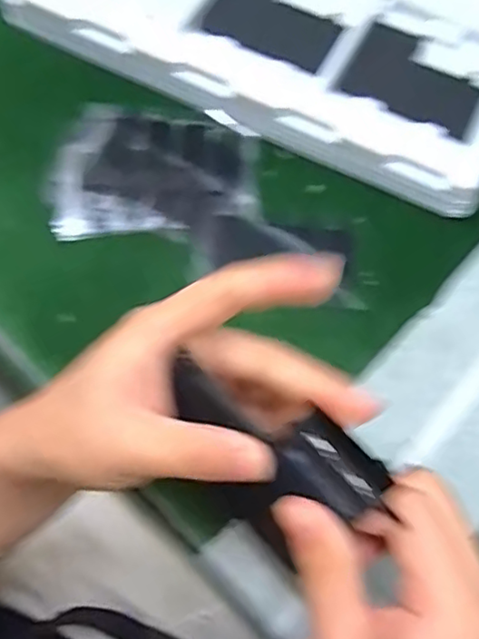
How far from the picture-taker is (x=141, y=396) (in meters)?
0.23

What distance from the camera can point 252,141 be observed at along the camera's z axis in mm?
377

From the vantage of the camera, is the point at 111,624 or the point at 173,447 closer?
the point at 173,447

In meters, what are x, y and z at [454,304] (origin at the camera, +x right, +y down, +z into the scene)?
(0.121, -0.009, 0.337)

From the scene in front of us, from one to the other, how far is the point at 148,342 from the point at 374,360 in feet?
0.47

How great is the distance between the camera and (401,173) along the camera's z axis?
1.131 feet

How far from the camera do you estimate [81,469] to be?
0.763 feet

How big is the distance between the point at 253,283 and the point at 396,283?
154 mm

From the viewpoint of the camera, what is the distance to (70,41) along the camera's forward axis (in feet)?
1.26

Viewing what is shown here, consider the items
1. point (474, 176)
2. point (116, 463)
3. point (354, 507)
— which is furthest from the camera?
point (474, 176)

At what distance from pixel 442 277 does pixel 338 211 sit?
72 mm

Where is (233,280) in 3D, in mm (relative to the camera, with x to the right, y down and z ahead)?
(-2, -14, 218)

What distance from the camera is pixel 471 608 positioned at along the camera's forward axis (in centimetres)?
19.1

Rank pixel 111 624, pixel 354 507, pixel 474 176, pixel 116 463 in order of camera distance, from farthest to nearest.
pixel 111 624 → pixel 474 176 → pixel 116 463 → pixel 354 507

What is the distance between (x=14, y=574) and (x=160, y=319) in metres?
0.29

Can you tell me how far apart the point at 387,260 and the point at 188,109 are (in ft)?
0.52

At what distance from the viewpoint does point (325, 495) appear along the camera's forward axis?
0.675 feet

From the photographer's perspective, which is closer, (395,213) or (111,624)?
(395,213)

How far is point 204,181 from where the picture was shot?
365 millimetres

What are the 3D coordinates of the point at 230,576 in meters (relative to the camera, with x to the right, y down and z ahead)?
(-0.003, 0.117, 0.290)

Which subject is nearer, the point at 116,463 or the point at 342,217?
the point at 116,463

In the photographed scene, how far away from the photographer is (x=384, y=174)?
0.35 meters

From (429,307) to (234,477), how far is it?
0.17 metres
